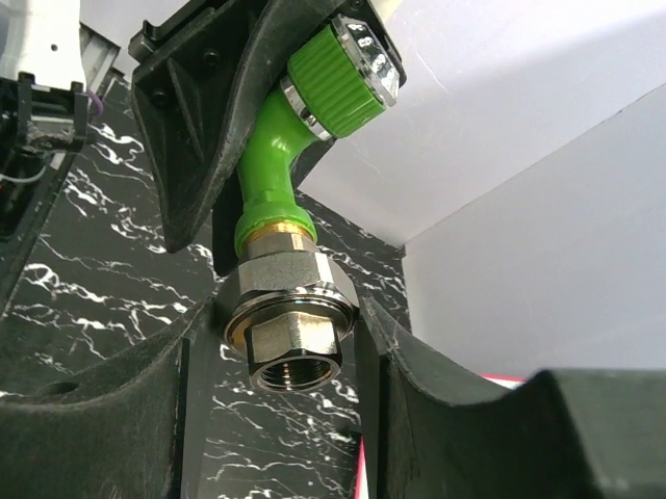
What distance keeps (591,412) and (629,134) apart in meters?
0.958

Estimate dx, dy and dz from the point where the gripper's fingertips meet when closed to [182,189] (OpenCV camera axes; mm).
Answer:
(-44, -43, 25)

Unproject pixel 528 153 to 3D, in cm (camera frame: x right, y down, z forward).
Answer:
(38.7, -19.2, 91.6)

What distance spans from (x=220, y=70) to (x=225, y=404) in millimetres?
477

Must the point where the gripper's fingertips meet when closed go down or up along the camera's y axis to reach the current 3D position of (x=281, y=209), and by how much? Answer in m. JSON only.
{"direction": "up", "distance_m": 0.032}

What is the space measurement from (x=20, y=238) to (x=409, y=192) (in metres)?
0.732

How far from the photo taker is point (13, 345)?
1.403ft

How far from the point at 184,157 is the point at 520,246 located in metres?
0.820

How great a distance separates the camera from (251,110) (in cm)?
16.7

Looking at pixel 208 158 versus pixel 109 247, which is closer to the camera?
pixel 208 158

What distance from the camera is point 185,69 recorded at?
182 millimetres

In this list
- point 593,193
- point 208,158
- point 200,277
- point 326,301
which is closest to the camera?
point 326,301

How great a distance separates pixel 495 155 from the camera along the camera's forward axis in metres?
0.916

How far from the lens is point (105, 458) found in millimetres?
61

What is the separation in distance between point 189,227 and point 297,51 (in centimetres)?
7.6

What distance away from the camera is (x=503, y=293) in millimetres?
870

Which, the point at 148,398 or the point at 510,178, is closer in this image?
the point at 148,398

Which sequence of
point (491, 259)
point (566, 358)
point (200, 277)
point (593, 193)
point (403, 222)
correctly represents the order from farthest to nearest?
point (403, 222) > point (491, 259) > point (593, 193) > point (566, 358) > point (200, 277)

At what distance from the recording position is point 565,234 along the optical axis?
83.0cm

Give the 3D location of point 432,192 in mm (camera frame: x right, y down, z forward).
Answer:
(214, -123, 994)

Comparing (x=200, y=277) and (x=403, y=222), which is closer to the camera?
(x=200, y=277)

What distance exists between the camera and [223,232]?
185mm

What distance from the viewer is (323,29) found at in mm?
162

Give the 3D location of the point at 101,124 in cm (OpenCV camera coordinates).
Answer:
(-33.6, -18.2, 63.5)

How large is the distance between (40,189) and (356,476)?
1.889 feet

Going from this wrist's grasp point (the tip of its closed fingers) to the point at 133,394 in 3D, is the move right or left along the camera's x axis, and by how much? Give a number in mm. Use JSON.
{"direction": "left", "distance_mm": 17}

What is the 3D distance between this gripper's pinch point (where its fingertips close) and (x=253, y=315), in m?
0.027
